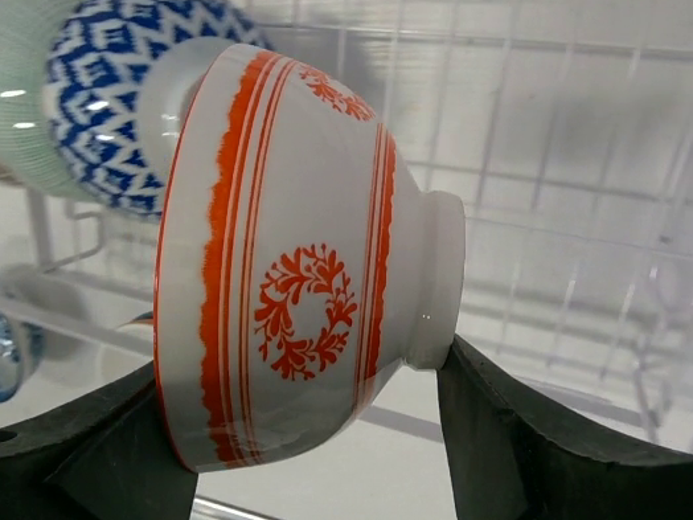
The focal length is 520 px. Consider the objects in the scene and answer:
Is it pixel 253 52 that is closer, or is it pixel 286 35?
pixel 253 52

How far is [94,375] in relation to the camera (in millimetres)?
466

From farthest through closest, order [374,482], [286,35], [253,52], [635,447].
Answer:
[374,482], [286,35], [253,52], [635,447]

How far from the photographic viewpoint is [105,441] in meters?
0.079

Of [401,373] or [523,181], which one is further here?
[401,373]

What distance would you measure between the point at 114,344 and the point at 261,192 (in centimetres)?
23.2

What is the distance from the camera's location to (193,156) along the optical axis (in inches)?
3.71

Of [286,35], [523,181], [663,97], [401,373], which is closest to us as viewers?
[663,97]

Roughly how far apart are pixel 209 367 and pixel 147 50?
0.517 ft

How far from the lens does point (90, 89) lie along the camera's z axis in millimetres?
205

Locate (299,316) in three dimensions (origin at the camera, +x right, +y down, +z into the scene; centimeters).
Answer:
(-0.9, 1.1, 9.9)

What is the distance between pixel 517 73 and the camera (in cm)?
27.4

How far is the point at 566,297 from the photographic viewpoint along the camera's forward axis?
0.300 metres

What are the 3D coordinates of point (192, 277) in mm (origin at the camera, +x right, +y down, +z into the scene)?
(-27, 3, 92)

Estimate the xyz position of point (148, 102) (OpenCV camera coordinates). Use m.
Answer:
(-0.078, -0.062, 0.206)

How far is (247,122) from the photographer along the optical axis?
0.099 m

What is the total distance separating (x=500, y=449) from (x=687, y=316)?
0.253 meters

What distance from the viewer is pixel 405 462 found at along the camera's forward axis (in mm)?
375

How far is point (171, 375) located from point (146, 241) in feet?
1.072

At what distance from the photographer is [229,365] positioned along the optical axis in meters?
0.097

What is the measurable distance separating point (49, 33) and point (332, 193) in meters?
0.189

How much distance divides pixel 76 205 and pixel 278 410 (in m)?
0.373

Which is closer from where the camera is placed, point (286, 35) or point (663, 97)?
point (663, 97)
